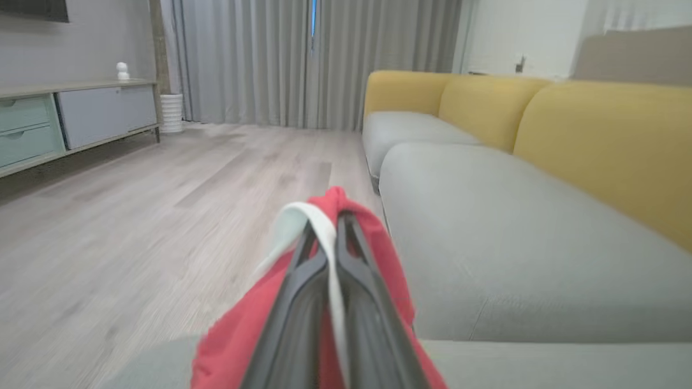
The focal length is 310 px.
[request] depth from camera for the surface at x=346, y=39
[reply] approx. 323.6 cm
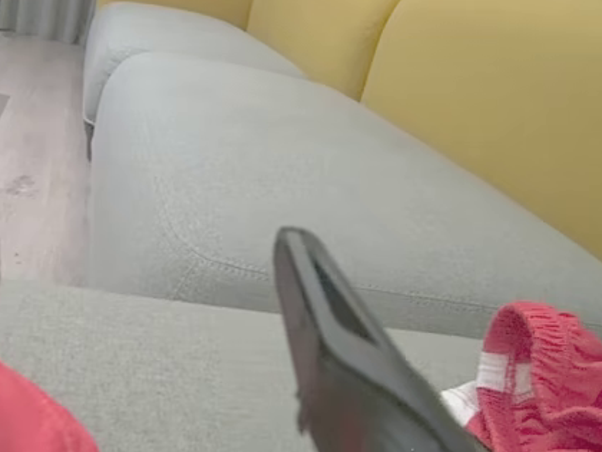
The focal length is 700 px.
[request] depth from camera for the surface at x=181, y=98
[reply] approx. 111.9 cm
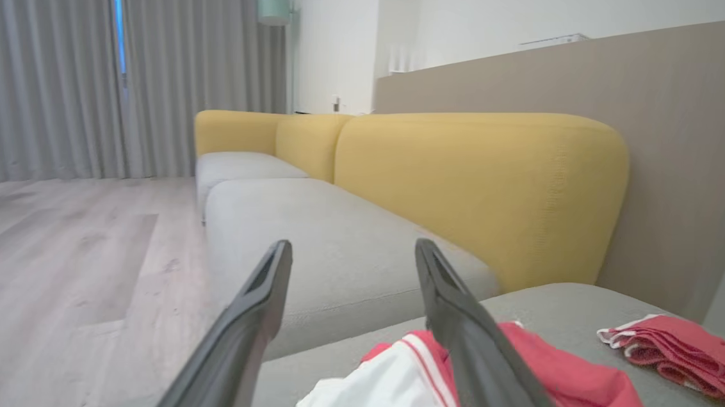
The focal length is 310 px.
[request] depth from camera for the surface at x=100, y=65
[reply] approx. 264.7 cm
